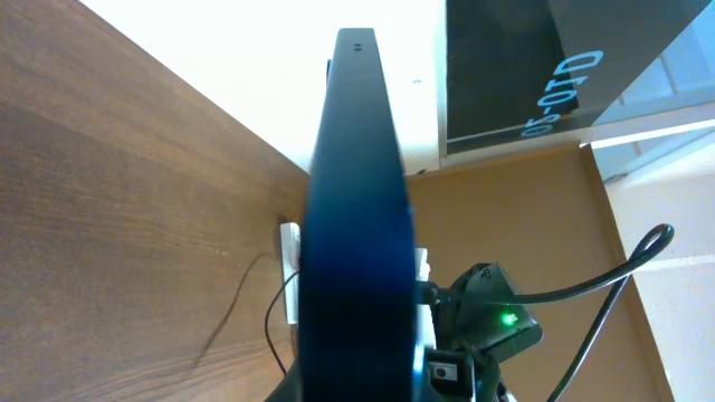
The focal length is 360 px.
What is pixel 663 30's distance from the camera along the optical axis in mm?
650

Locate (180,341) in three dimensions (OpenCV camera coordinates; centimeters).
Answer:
(-21.3, 16.7, 43.1)

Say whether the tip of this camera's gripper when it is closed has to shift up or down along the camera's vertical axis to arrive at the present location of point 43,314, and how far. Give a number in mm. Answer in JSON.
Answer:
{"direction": "down", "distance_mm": 58}

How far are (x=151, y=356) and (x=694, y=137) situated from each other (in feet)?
5.582

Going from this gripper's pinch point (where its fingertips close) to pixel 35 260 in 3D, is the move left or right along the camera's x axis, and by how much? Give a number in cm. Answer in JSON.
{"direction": "left", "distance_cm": 26.2}

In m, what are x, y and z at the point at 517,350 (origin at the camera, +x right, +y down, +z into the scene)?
(0.134, 0.124, 0.302)

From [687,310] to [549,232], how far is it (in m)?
1.318

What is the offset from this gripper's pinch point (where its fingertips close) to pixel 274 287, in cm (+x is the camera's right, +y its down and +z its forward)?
(-15.9, 13.0, 59.9)

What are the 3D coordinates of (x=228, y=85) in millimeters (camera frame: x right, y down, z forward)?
(-202, -182, 563)

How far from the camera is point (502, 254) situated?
1030 mm

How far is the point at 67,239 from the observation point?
1.056ft

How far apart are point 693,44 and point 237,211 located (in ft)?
3.004

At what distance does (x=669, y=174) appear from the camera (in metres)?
1.699

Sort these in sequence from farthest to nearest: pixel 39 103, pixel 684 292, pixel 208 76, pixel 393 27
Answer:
pixel 684 292 → pixel 208 76 → pixel 393 27 → pixel 39 103

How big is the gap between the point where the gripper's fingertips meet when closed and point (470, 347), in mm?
247

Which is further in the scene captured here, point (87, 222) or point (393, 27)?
point (393, 27)

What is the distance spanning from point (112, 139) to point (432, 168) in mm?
887

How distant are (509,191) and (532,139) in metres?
0.175

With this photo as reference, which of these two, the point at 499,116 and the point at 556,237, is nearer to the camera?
the point at 499,116

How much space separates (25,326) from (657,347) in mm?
1174

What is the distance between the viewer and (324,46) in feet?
1.660

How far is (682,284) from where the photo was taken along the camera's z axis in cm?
174.0

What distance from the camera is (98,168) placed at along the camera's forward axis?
0.366 metres

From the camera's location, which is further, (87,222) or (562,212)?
(562,212)

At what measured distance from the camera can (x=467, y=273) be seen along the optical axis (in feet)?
1.057

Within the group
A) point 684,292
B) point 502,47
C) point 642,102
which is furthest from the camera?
point 684,292

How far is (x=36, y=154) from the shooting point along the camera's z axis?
309 millimetres
